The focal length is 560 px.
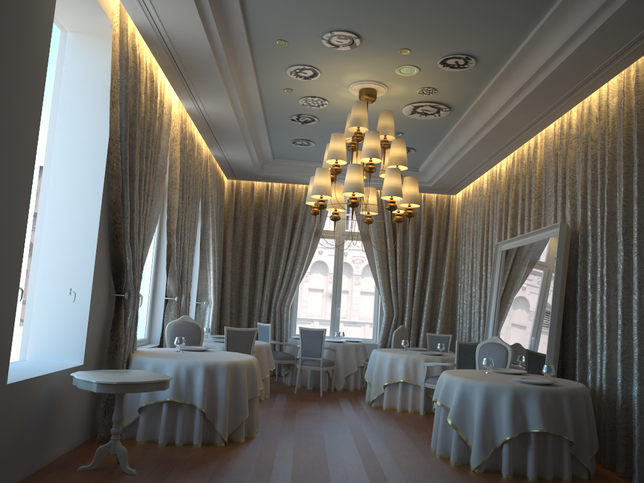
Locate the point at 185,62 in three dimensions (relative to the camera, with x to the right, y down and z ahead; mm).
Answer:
(-1520, -1997, 6224)

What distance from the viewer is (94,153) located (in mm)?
5518

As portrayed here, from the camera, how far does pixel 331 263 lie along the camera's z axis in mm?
18763

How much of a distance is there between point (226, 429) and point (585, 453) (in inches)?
137

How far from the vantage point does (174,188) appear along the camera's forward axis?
308 inches

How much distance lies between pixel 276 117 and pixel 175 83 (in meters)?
2.11

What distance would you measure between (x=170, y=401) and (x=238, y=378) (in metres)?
0.73

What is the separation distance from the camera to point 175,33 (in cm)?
556

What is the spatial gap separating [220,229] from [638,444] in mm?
8159

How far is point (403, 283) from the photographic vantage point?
11957 millimetres

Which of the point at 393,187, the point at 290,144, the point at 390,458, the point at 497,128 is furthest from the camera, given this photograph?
the point at 290,144

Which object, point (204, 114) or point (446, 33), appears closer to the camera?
point (446, 33)

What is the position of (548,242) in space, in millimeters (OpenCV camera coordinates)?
(2844, 12, 6995)

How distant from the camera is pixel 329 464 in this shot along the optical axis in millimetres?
5194

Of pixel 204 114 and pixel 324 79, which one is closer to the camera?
pixel 324 79

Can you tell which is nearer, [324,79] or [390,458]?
[390,458]

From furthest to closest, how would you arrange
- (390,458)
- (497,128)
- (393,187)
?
(497,128), (393,187), (390,458)

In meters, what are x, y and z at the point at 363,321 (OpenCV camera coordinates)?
(1.37, 2.67, 18.57)

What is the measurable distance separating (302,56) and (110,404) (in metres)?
4.30

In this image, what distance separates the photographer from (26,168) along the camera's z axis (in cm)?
399

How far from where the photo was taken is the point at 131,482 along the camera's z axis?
435 centimetres

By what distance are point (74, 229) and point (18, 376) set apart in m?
1.61

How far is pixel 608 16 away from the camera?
4.78 metres
